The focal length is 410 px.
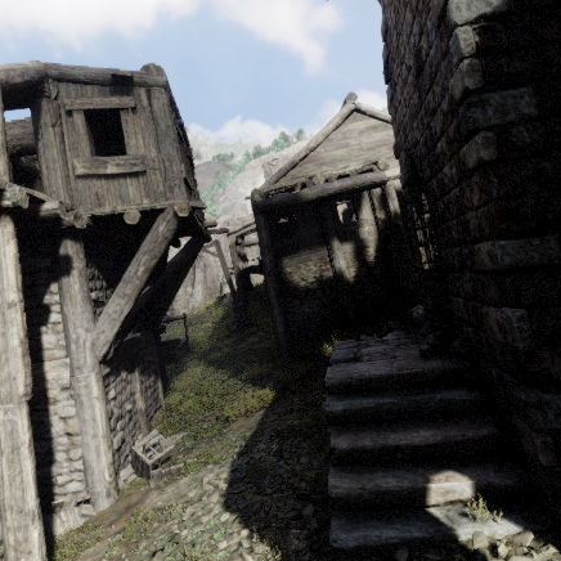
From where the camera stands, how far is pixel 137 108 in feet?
25.9

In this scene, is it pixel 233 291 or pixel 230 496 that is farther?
pixel 233 291

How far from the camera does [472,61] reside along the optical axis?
4577mm

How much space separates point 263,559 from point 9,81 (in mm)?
7543

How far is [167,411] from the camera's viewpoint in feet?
40.1

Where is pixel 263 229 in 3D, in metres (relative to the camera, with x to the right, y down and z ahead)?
(-0.60, -1.77, 13.89)

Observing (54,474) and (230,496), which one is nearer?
(230,496)

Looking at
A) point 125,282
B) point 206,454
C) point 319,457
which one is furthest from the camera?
point 206,454

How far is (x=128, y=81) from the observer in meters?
7.85

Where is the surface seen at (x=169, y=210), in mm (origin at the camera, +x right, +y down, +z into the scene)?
(-2177, -1390, 7888)

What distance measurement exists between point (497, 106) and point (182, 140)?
23.6 ft

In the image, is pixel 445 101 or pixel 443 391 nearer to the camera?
pixel 445 101

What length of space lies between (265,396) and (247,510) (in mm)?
4115

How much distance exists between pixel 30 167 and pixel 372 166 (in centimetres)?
1084

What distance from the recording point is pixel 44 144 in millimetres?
7485

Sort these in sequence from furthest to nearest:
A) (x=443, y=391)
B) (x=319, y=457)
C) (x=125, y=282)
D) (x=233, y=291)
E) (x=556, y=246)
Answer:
(x=233, y=291) → (x=125, y=282) → (x=319, y=457) → (x=443, y=391) → (x=556, y=246)

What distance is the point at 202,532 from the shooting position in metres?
6.13

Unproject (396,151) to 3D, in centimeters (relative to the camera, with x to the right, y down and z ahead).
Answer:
(297, -334, 1037)

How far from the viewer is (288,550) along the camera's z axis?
517 centimetres

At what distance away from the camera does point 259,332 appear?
1949 cm

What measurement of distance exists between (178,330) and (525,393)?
74.8ft

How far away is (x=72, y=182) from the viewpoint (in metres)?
7.76

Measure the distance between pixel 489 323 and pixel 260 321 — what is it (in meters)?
16.4
